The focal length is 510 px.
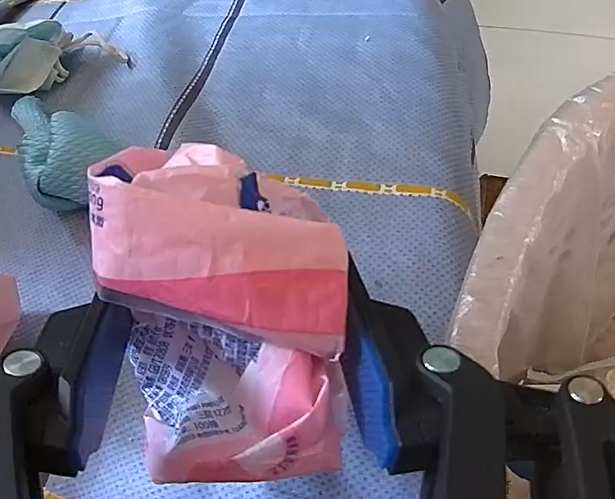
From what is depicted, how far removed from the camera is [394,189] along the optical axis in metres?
0.204

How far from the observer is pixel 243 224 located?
0.091m

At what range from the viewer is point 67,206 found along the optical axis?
21.1 cm

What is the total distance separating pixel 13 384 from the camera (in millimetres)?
70

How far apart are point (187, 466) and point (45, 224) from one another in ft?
0.562

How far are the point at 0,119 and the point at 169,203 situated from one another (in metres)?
0.256

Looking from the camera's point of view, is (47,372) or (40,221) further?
(40,221)

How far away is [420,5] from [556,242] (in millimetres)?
182

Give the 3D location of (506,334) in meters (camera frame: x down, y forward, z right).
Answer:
(0.025, 0.129, 0.054)

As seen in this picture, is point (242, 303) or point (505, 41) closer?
point (242, 303)

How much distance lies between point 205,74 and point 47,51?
0.345ft

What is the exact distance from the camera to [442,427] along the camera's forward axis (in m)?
0.074

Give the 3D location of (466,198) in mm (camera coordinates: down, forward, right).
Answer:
(-19, 202, 66)

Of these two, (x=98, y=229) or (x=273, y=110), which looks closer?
(x=98, y=229)

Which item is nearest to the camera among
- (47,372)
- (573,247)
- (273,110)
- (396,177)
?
(47,372)

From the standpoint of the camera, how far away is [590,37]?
87.0 centimetres

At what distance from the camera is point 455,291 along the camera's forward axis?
0.179 m

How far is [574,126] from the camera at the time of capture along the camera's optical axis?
0.144 metres

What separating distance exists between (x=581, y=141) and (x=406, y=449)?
0.383ft

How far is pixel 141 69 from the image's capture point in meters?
0.267

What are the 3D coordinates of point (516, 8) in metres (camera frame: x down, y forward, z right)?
(-0.489, 0.936, 0.473)

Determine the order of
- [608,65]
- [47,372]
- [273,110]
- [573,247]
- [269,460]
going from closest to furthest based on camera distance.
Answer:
[47,372] → [269,460] → [573,247] → [273,110] → [608,65]
